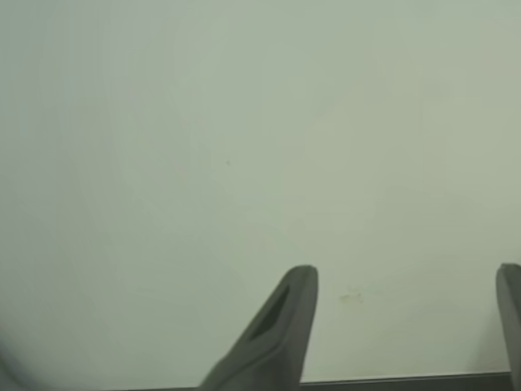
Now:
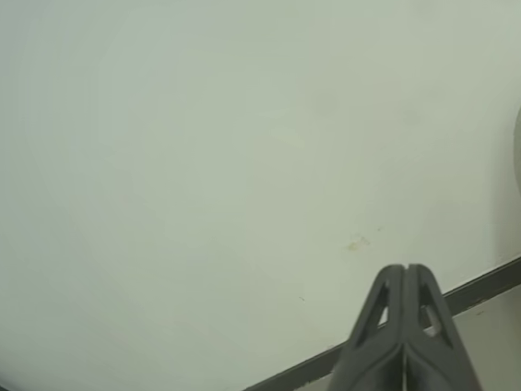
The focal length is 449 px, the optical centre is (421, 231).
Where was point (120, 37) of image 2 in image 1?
[235, 32]
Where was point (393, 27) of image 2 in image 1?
[475, 129]
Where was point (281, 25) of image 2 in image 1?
[380, 85]
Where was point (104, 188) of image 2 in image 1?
[146, 149]
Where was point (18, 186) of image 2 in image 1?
[68, 112]
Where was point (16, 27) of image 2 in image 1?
out of view
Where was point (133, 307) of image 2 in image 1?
[110, 265]
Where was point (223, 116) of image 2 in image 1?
[289, 136]
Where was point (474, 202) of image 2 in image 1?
[475, 305]
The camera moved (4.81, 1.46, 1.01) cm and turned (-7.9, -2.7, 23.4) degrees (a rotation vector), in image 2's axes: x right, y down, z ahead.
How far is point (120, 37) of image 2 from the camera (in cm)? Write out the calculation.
Same point in image 1: (235, 32)
Lens distortion: too large to triangulate
Depth by eye ≈ 44.2 cm
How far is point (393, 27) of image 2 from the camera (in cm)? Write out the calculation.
Same point in image 1: (475, 129)
Lens distortion: small
Without the rotation = (475, 129) rotated by (7.9, 2.7, -23.4) degrees = (439, 44)
Shift in x = 439 − 393 = 46 px
Pixels from centre = 439 − 421 = 18 px
Depth = (focal length × move right − pixels from centre × move ahead) / shift = (449 × 4.81 − 18 × 1.01) / 46 = (2159.69 − 18.18) / 46 = 2141.51 / 46 = 46.6 cm
